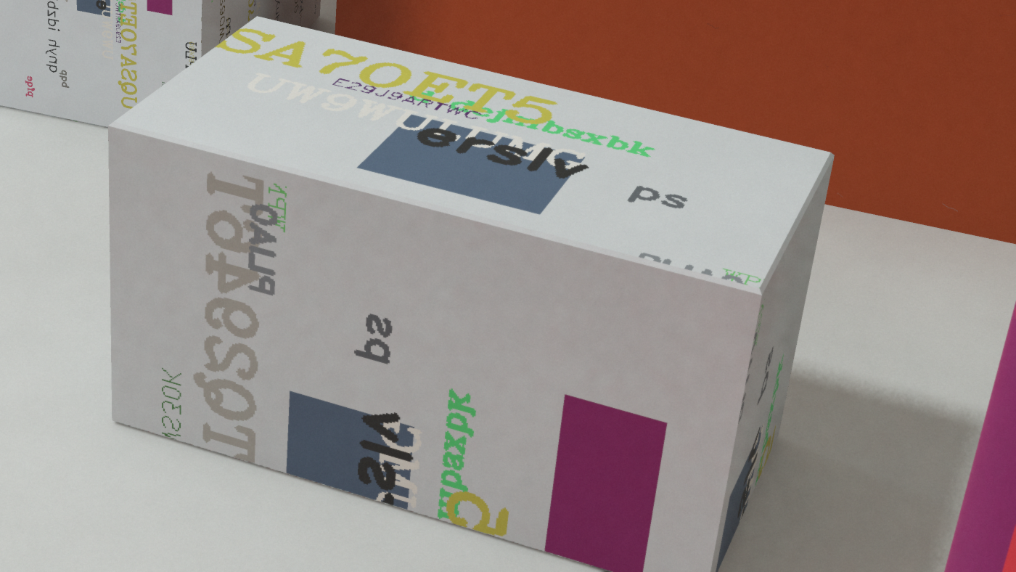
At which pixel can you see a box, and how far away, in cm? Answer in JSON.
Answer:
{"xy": [461, 292], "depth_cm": 37.2}

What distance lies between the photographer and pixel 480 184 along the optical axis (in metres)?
0.375

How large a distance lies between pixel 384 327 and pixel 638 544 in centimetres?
6.7

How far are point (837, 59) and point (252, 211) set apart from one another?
20.4cm

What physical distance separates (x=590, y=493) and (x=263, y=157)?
9.3 cm

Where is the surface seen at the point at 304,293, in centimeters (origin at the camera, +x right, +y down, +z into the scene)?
(-4.1, 0.2, 38.5)

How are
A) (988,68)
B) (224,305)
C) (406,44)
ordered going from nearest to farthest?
(224,305), (988,68), (406,44)

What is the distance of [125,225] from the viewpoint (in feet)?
1.290

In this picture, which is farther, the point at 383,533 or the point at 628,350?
the point at 383,533

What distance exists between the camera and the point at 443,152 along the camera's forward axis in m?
0.385

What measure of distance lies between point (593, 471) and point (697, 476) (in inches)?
0.84

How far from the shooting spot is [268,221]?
0.380 m

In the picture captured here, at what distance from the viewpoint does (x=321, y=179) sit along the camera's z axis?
1.219ft

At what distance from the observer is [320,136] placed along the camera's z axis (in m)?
0.386

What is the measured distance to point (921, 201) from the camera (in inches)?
21.02

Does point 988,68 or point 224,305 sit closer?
point 224,305

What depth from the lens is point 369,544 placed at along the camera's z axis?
0.391 metres

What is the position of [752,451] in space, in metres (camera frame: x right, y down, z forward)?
(0.051, 0.034, 0.399)
